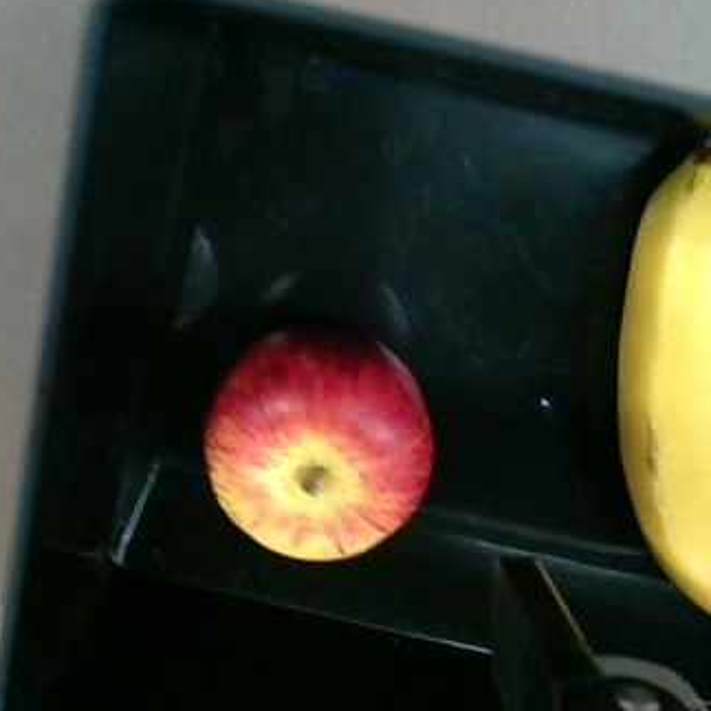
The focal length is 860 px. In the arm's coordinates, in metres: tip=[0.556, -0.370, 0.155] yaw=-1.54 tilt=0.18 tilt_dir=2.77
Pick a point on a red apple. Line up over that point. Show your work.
Red apple: at (320, 445)
Going straight down, the gripper lands at: (282, 407)
Gap right in the picture ≈ 0.011 m
Gap up in the picture ≈ -0.011 m
Picture right, in the arm's axes = (cos(yaw), sin(yaw)) = (cos(-1.54), sin(-1.54)) = (0.031, -1.000)
Picture up, in the arm's axes = (-sin(yaw), cos(yaw)) = (1.000, 0.031)
Move = gap right × picture right + gap up × picture up = 0.011 × (0.031, -1.000) + (-0.011) × (1.000, 0.031) = (-0.011, -0.011) m
Target = tip + move = (0.556, -0.370) + (-0.011, -0.011) = (0.545, -0.381) m
Distance to move = √((-0.011)² + (-0.011)²) = 0.016 m
Lined up before the move (within 0.02 m)? 0.016 < 0.02, so yes
